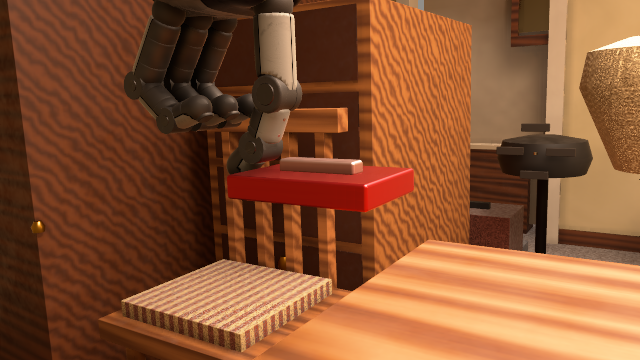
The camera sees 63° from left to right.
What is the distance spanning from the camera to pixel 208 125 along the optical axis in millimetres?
335

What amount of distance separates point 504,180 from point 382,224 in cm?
218.5

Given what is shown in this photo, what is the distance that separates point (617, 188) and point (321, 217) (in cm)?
234.4

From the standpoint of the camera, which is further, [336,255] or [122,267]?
[122,267]

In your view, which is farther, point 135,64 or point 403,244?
point 403,244

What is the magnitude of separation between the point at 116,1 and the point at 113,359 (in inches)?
44.28

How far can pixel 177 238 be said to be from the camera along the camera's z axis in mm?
1871

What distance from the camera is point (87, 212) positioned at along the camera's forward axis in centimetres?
156.5

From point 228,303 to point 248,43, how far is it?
0.798 m

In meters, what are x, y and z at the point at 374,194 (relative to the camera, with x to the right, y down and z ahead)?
(0.027, 0.007, 0.257)

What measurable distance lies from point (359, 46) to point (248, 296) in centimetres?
71.2

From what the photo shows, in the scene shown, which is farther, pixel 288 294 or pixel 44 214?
pixel 44 214

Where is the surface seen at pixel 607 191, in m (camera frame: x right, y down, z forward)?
(1.656, 0.066, 3.013)

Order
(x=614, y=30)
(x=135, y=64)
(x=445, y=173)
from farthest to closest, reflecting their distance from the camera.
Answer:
(x=614, y=30)
(x=445, y=173)
(x=135, y=64)

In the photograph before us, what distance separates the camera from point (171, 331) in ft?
3.871

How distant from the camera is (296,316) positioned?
1.234m

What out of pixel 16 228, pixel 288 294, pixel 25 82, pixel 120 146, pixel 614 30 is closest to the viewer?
pixel 288 294

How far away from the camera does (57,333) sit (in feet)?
4.944

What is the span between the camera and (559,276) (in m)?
0.390

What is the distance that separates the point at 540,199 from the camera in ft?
7.048

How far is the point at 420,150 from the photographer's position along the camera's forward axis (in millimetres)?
1724

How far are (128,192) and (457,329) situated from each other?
154.2 cm

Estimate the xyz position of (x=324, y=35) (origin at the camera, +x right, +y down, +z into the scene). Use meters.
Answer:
(0.012, -0.401, 1.451)
